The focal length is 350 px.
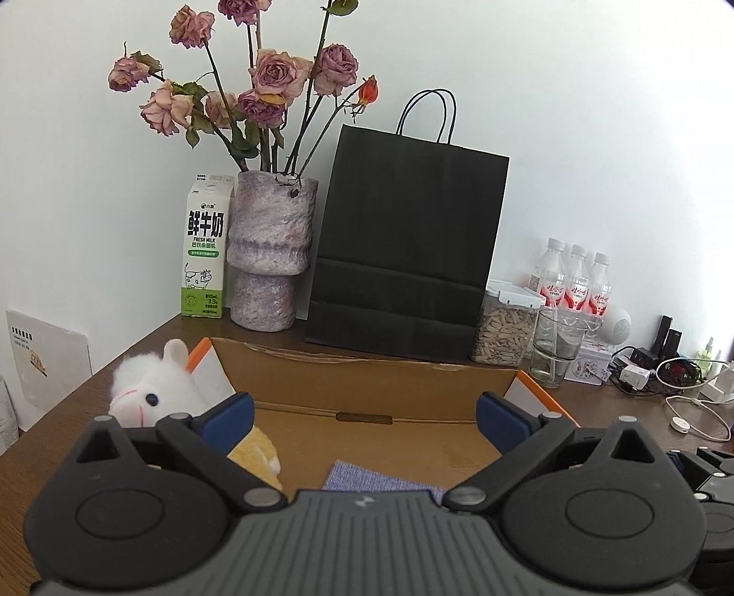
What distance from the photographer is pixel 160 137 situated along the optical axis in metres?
0.55

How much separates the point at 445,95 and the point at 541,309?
1.322 feet

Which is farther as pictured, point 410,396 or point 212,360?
point 410,396

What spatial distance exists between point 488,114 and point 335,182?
31.8 centimetres

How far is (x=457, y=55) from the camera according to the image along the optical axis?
513 millimetres

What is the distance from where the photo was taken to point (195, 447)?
73 mm

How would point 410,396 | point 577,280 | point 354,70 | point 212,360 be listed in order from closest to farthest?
point 212,360
point 410,396
point 354,70
point 577,280

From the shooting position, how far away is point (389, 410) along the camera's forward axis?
352 millimetres

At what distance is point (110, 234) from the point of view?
0.60m

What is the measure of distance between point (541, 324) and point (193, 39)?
0.68 m

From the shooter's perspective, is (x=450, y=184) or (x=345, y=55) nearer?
(x=345, y=55)

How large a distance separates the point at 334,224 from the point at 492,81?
40.7 cm

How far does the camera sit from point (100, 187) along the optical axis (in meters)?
0.57

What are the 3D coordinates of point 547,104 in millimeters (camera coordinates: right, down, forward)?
(346, -375, 532)

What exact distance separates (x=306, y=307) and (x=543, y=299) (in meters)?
0.40

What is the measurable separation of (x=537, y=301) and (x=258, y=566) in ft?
1.83

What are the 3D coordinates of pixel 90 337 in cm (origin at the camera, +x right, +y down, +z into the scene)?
(-67.5, 9.1, 65.5)

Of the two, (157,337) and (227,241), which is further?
(227,241)

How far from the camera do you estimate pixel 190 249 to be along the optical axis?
50.5 cm

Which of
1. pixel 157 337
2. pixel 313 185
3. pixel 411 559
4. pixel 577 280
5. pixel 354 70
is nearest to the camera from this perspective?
pixel 411 559

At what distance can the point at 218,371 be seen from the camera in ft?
1.00

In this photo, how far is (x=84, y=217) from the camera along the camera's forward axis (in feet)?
1.91

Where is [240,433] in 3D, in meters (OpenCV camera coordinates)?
(-0.047, 0.050, 0.118)
